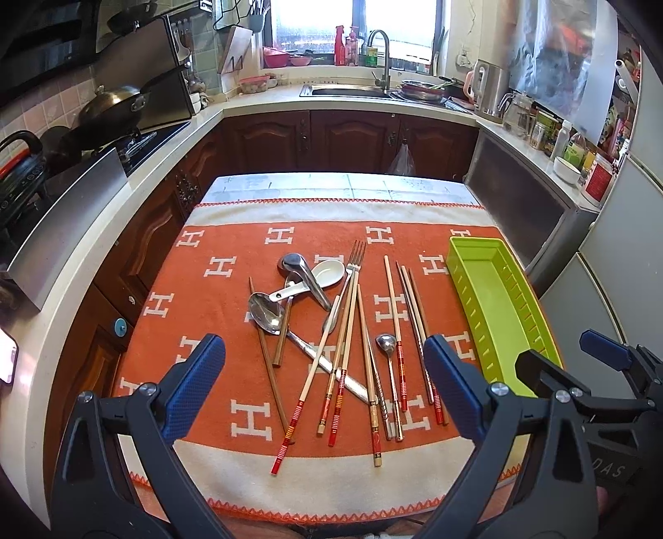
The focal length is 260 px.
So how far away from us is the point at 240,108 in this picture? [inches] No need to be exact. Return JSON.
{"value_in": 32}
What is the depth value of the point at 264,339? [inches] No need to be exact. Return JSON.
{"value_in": 12}
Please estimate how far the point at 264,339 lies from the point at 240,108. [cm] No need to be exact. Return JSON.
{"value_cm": 90}
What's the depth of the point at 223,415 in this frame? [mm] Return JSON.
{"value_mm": 231}
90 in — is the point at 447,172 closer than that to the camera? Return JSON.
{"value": true}
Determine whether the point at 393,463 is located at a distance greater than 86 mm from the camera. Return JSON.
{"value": true}
